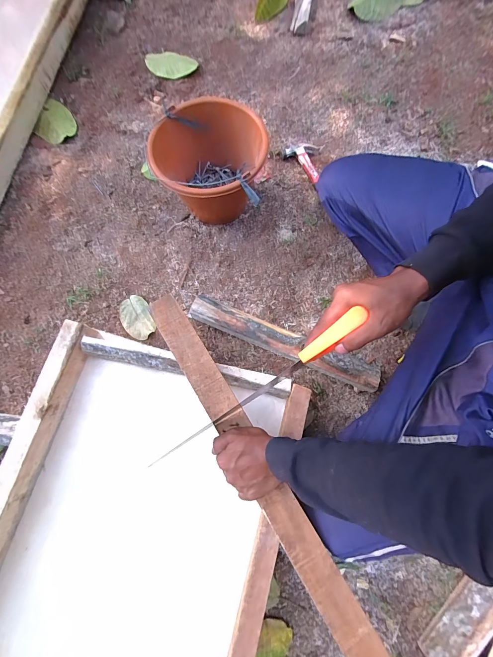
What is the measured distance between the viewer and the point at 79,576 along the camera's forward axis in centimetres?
53.0

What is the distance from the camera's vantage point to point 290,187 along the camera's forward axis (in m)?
0.767

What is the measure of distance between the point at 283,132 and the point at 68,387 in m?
0.855

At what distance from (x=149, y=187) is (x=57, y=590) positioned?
2.937 ft

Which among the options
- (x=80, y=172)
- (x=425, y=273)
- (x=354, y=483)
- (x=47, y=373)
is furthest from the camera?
(x=80, y=172)

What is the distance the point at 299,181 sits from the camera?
2.529 feet

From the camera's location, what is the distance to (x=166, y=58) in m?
0.881

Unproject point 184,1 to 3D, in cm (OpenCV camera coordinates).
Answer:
(-21.2, -111.3, 97.9)

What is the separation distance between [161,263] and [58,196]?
0.353 m

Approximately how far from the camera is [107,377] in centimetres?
61.9

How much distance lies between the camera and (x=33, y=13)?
100.6 centimetres

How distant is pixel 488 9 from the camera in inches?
37.52

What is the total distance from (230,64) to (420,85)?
22.65 inches

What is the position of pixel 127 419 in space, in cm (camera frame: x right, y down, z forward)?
(-25.8, 19.7, 62.5)

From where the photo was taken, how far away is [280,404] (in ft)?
1.928

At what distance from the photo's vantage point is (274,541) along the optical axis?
0.474m

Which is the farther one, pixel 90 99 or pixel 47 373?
pixel 90 99

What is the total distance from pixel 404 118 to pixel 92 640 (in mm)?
1392

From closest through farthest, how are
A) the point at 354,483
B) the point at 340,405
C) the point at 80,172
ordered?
the point at 354,483
the point at 340,405
the point at 80,172

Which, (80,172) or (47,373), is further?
(80,172)

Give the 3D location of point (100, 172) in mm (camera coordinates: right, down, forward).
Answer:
(-401, -430, 791)

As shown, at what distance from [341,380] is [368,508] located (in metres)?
0.376

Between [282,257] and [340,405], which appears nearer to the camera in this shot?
[340,405]
